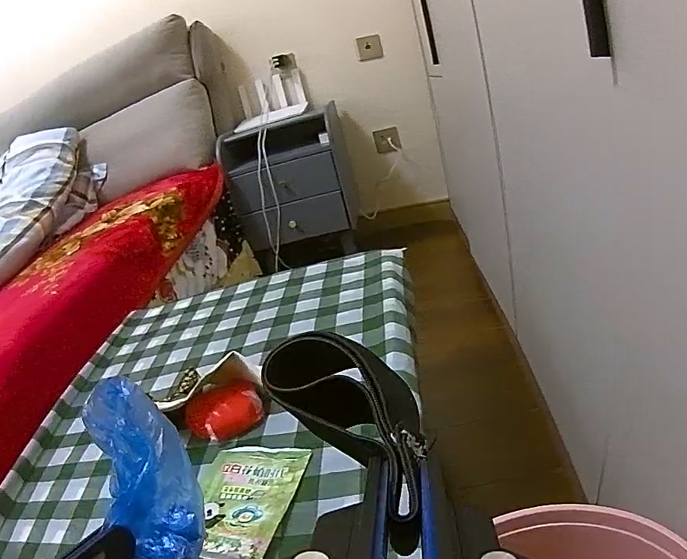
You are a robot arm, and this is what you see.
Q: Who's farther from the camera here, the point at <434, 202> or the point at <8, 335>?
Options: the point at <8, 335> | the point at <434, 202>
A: the point at <434, 202>
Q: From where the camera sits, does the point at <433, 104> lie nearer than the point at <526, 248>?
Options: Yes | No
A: No
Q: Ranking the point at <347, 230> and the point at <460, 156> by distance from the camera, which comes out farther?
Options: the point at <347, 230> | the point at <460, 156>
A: the point at <347, 230>
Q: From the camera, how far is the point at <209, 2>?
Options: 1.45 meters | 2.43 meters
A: 1.45 meters
